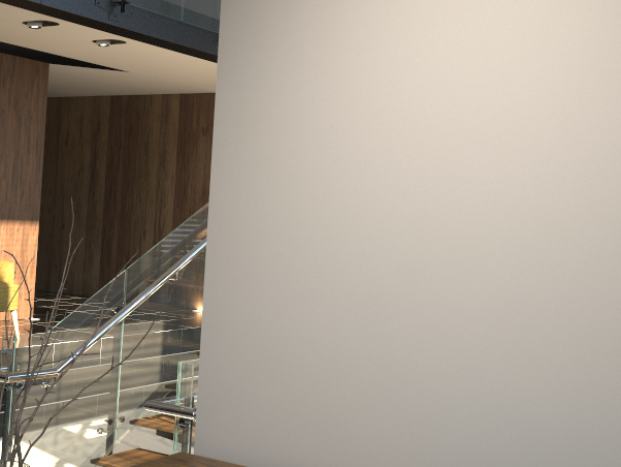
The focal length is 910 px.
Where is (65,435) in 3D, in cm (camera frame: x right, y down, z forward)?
(-132, 108, 503)

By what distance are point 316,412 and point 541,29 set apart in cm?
72

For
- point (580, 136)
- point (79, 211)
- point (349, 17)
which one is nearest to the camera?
point (580, 136)

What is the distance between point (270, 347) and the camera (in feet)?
5.28

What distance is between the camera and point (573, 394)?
1.32 m

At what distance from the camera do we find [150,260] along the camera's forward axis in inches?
216

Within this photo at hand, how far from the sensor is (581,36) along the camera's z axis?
51.9 inches

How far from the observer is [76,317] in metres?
5.03

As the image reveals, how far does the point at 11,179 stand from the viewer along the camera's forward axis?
31.0ft

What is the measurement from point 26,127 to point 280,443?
8.57 m

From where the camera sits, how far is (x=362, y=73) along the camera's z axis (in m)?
1.52

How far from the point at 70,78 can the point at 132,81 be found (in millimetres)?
736

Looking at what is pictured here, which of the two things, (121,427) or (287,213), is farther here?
(121,427)

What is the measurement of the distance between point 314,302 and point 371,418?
0.22 metres

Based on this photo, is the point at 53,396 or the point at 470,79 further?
the point at 53,396

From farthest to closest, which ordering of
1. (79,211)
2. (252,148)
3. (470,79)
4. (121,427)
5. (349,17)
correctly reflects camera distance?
(79,211) > (121,427) > (252,148) > (349,17) > (470,79)

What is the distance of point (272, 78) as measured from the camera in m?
1.62

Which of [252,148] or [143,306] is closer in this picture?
[252,148]

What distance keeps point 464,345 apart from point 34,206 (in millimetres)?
8870

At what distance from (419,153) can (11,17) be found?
262 inches

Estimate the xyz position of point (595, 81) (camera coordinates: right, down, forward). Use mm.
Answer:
(415, -221, 1308)

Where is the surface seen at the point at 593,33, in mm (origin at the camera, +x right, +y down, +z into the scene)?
(413, -291, 1310)

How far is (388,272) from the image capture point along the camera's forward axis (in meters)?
1.49
